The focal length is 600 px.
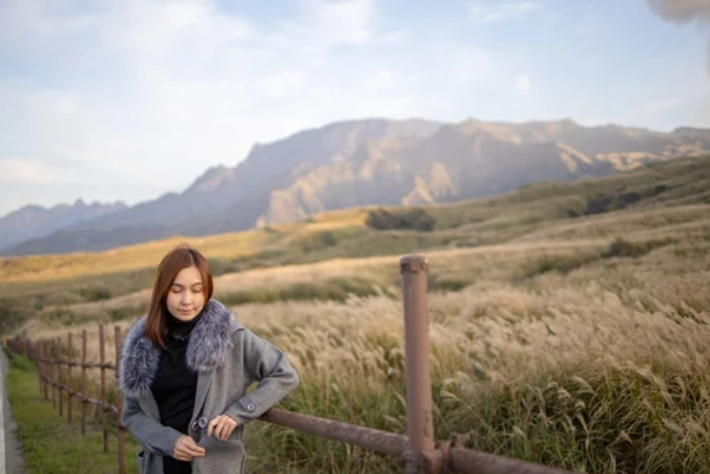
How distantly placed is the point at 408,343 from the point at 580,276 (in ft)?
61.0

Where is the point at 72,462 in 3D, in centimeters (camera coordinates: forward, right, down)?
(764, -368, 293)

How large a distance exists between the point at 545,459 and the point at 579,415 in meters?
0.48

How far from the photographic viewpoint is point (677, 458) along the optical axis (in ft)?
13.9

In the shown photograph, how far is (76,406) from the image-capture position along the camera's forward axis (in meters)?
12.4

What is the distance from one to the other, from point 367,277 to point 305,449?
1086 inches

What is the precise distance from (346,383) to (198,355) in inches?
152

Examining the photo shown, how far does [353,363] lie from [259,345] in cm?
427

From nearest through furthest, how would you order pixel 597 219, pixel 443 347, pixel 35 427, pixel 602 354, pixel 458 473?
pixel 458 473
pixel 602 354
pixel 443 347
pixel 35 427
pixel 597 219

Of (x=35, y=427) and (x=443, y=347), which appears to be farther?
(x=35, y=427)

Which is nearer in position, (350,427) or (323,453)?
(350,427)

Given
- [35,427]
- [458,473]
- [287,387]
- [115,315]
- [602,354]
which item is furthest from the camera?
[115,315]

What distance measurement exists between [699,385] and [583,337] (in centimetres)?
113

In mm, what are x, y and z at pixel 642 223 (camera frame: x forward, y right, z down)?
(37003, 17559, -786)

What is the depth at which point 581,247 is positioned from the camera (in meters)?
29.9

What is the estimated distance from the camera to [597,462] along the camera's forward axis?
4.72m

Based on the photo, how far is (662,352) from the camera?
5141 mm

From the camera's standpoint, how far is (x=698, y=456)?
4.07m

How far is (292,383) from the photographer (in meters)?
2.98

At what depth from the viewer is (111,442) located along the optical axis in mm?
8915

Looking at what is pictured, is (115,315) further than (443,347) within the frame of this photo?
Yes

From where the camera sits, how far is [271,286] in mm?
33226

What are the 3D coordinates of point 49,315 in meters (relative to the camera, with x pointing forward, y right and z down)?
(43.14, -22.43, 5.74)
